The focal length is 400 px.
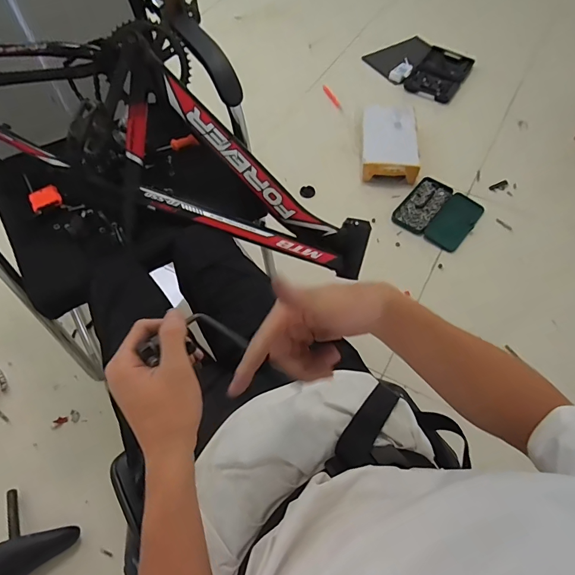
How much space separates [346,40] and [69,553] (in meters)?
2.259

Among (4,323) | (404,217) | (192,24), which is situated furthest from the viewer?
(404,217)

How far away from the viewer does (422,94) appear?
1737 mm

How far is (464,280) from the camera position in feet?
4.211

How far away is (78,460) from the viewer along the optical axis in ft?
3.215

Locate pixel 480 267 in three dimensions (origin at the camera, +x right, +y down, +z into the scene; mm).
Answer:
(638, -63, 1343)

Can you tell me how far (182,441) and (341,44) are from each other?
214.3cm

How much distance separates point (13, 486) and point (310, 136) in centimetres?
150.0

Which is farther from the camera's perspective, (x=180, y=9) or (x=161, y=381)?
(x=180, y=9)

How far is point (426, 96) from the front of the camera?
173.2 centimetres

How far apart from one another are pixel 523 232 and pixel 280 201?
1.001m

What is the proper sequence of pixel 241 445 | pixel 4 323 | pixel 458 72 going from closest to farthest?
pixel 241 445 → pixel 4 323 → pixel 458 72

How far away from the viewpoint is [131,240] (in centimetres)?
77.2

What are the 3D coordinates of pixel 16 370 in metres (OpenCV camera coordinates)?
(-0.749, 0.232, 1.097)

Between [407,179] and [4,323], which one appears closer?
[4,323]

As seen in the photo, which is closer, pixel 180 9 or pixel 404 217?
pixel 180 9

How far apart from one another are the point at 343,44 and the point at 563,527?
7.241ft

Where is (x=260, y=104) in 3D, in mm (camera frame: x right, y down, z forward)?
(-112, -748, 1734)

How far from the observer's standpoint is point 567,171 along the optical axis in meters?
1.526

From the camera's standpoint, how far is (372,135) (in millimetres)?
1521

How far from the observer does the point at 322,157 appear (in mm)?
1589

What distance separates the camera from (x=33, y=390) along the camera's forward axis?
1069 millimetres

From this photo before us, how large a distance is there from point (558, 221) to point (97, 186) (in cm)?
145.2
